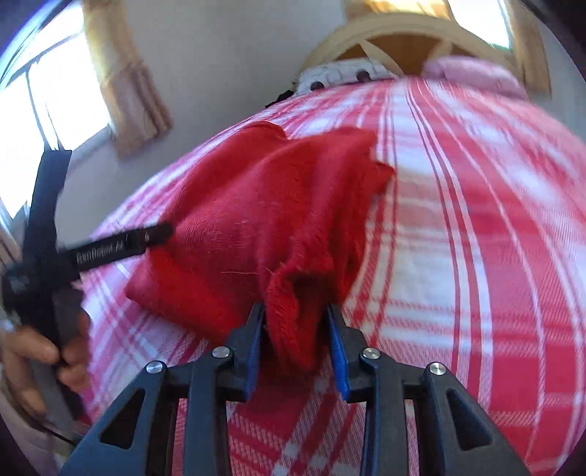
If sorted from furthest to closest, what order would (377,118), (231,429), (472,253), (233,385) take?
(377,118), (472,253), (231,429), (233,385)

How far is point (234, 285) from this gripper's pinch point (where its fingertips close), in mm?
41

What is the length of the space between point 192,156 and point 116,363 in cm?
57.9

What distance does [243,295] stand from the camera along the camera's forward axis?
4.97 inches

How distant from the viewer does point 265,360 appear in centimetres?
10.6

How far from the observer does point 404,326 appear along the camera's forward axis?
4.04 inches

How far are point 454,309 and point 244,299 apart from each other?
120mm

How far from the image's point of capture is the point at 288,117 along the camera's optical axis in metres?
0.57

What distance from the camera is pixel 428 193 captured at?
0.563 ft

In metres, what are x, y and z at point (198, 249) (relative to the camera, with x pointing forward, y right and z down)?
(0.144, -0.066, -0.002)

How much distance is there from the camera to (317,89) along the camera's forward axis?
1.00 meters

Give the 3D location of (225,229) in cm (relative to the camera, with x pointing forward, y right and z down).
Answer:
(13.9, -4.4, -1.4)

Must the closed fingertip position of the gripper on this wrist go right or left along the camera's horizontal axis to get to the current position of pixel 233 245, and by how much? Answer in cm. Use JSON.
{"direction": "left", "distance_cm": 3.8}

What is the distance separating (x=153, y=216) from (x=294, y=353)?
0.35 metres

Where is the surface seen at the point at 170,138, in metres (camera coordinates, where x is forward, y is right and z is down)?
(1.188, -0.823, -0.755)

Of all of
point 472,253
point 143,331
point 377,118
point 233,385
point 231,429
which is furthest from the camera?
point 377,118

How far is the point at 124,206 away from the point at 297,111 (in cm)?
58.3

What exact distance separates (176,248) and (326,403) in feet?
0.47

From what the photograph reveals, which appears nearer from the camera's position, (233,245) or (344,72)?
(233,245)

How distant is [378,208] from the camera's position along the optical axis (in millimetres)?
174

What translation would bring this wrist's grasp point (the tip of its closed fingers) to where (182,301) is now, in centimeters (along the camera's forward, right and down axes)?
(0.0, -7.3, -0.5)

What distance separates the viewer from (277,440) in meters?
0.08

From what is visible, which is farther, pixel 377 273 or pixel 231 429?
pixel 377 273

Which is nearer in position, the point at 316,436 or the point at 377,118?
the point at 316,436

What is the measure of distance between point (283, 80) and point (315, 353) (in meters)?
2.03

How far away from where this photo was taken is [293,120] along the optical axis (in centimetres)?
49.3

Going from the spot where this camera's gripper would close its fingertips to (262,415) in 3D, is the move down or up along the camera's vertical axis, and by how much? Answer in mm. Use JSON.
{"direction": "down", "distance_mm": 44}
